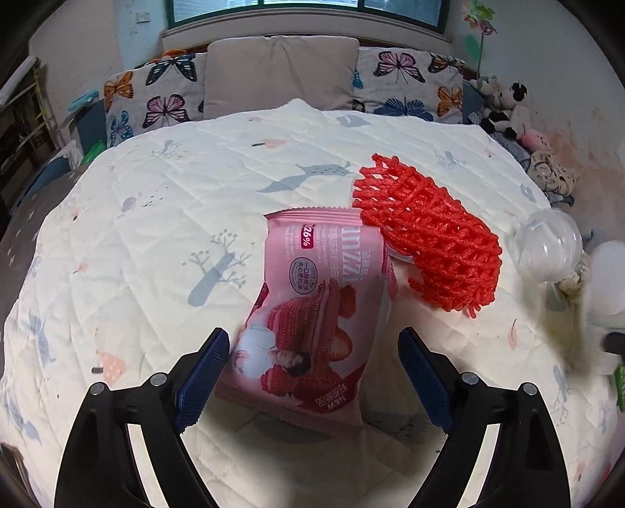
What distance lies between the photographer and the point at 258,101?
0.72 m

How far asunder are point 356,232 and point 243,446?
0.13 meters

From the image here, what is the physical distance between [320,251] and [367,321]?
1.65 inches

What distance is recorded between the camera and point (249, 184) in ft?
0.67

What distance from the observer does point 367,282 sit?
11.2 centimetres

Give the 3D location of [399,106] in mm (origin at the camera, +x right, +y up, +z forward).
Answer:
(352, 638, 761)

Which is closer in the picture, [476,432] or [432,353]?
[476,432]

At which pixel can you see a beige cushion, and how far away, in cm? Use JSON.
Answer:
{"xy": [281, 74], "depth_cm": 66.8}

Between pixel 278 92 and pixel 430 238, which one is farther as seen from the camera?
pixel 278 92

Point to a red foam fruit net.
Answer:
[430, 231]

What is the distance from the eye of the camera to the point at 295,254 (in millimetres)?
126

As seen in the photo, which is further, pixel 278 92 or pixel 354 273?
pixel 278 92

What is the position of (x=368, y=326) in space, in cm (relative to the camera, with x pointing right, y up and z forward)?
(2.6, -2.7, 10.5)

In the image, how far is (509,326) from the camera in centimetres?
13.4

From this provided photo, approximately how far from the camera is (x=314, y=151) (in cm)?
24.0

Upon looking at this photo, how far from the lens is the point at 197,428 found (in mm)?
100

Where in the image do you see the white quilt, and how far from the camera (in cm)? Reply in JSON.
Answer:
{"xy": [156, 235], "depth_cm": 17.2}

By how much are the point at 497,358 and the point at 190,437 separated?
20.3cm

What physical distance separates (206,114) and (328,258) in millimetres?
953

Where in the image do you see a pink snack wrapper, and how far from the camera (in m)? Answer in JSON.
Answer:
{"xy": [313, 313], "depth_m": 0.117}

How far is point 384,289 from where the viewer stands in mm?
108
